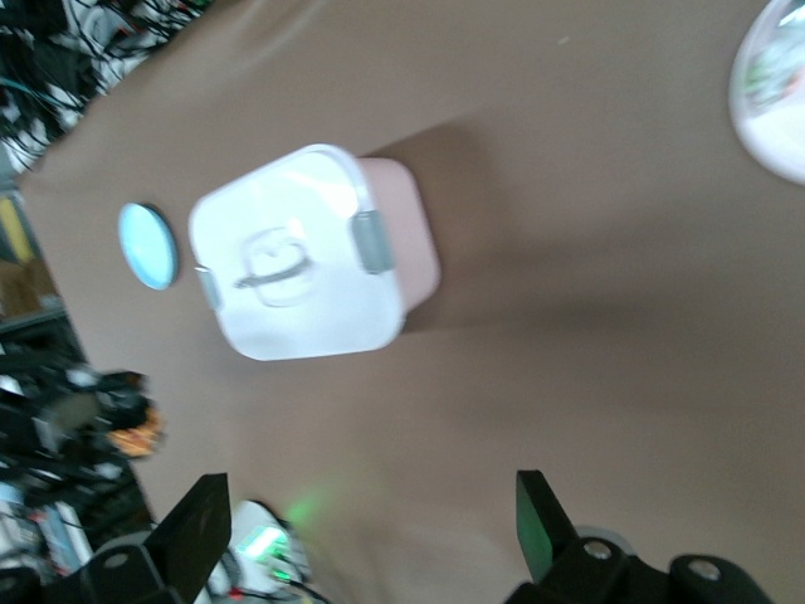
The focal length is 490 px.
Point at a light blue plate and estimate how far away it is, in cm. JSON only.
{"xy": [144, 232], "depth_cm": 101.7}
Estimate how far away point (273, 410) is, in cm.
98.3
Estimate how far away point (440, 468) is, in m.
0.766
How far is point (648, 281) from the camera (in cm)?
51.4
